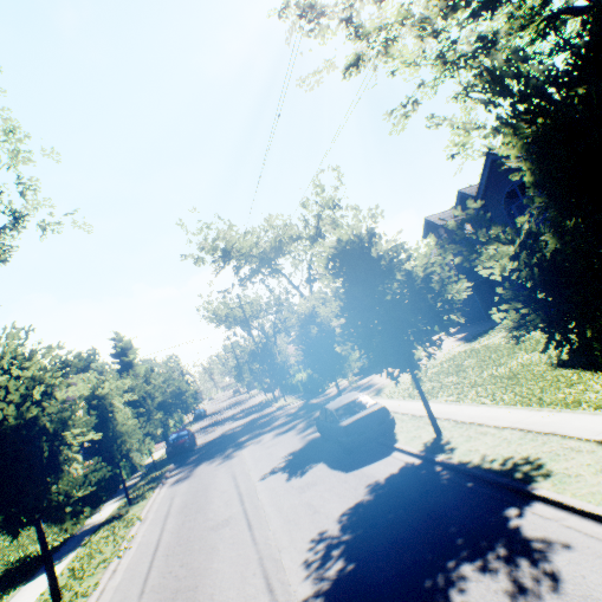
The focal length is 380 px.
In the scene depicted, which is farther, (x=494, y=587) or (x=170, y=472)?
(x=170, y=472)

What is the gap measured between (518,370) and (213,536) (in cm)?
1279

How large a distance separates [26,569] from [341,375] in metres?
15.0

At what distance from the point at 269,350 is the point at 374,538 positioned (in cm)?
2952

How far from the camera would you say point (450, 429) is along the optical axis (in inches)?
455

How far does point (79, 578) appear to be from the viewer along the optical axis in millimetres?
9738

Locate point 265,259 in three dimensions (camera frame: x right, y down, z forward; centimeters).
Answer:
(-378, -411, 3861)

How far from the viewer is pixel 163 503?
15.3 m

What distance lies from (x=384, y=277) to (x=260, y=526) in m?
7.76

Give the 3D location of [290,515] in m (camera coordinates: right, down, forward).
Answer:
(-0.31, 5.52, 9.59)

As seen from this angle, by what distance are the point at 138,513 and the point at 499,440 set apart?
1338 cm

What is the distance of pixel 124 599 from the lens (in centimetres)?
811

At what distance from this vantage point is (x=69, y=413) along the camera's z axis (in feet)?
29.2

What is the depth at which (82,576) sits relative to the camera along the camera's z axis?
9.80 m

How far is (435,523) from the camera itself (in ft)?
23.1

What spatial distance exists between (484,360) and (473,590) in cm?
1542

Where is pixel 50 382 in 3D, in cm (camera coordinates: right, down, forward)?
(-683, 224, 969)

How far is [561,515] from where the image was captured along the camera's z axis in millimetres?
6154

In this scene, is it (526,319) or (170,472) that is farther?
(170,472)

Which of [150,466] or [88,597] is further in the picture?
[150,466]

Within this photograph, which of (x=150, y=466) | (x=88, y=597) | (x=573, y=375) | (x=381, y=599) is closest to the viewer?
(x=381, y=599)

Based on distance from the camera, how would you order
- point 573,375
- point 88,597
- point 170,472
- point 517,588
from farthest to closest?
point 170,472, point 573,375, point 88,597, point 517,588

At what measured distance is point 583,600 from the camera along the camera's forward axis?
14.8 feet
